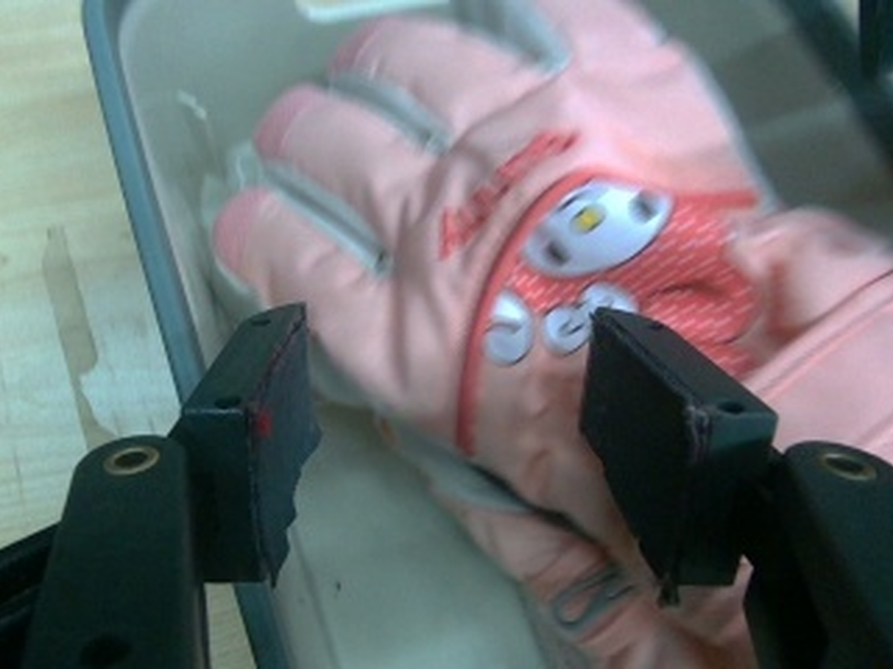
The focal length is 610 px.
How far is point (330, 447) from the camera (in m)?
0.19
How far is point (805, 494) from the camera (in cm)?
6.2
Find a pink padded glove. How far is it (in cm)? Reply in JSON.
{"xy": [509, 188], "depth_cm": 11.3}
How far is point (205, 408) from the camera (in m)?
0.07
